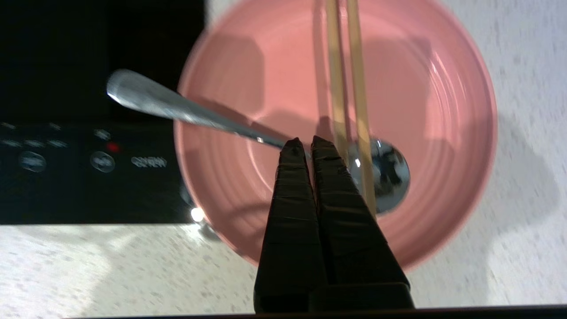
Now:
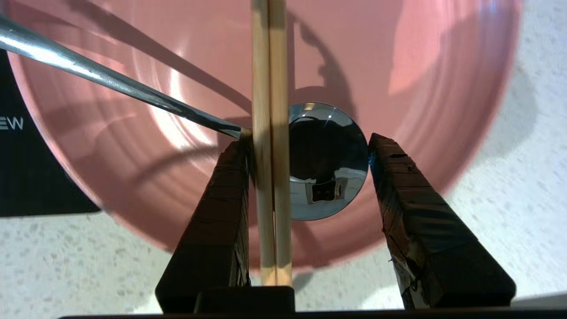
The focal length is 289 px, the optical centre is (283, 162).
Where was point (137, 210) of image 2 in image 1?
[232, 235]
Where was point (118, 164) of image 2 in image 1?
[222, 203]
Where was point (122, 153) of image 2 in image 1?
[225, 196]
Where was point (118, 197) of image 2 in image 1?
[221, 225]
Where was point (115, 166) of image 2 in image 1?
[220, 204]
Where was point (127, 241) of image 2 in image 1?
[218, 266]
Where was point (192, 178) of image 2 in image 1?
hidden
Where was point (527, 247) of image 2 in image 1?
out of view
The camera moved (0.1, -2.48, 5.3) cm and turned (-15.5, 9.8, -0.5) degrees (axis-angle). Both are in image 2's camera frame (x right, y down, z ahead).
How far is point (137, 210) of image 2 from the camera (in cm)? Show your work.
Same point in image 1: (232, 235)
Lens distortion: small
Without the rotation = (232, 235) rotated by (15.5, -9.8, 0.5) degrees = (181, 156)
Shift in y = 156 - 210 = -54 px
Pixels from centre = 156 - 162 = -6 px
Depth = (focal length · move down - pixels from centre · move ahead) / shift = (289 · (-2.48) - (-6) · 5.3) / (-54) = (-716.72 - (-31.8)) / (-54) = -684.92 / (-54) = 12.7 cm
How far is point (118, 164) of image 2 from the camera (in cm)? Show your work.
Same point in image 1: (222, 203)
Lens distortion: small
Without the rotation = (222, 203) rotated by (15.5, -9.8, 0.5) degrees = (168, 123)
Shift in x = 168 - 118 = 50 px
Pixels from centre = 168 - 283 = -115 px
Depth = (focal length · move right - pixels from centre · move ahead) / shift = (289 · 0.1 - (-115) · 5.3) / 50 = (28.9 - (-609.5)) / 50 = 638.4 / 50 = 12.8 cm
